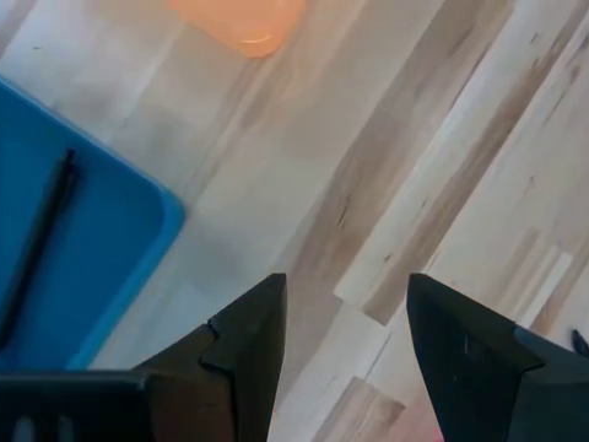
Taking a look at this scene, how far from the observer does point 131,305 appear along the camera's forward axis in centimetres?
27.4

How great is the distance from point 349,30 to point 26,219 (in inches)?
9.79

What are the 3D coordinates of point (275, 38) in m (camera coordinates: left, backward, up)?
(0.013, -0.268, 0.122)

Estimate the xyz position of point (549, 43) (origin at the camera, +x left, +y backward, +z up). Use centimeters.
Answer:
(-17.8, -26.6, 12.4)

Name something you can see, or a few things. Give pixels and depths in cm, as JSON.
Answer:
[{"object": "black pen", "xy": [33, 251], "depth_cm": 26.7}, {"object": "teal bin", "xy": [107, 246], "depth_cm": 27.1}]

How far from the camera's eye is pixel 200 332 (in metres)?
0.073

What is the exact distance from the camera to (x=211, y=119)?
270mm

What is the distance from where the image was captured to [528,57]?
0.267 m

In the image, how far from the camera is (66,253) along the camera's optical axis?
0.271 metres

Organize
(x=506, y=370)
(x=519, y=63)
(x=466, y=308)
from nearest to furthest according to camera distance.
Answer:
(x=506, y=370), (x=466, y=308), (x=519, y=63)

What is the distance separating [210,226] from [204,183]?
29mm

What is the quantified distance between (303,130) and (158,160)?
9.9 centimetres

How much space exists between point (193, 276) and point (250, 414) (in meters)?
0.214

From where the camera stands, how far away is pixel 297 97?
0.269 metres

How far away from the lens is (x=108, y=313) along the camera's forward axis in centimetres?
27.3

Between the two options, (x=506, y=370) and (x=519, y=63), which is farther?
(x=519, y=63)

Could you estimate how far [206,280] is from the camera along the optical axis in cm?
27.3
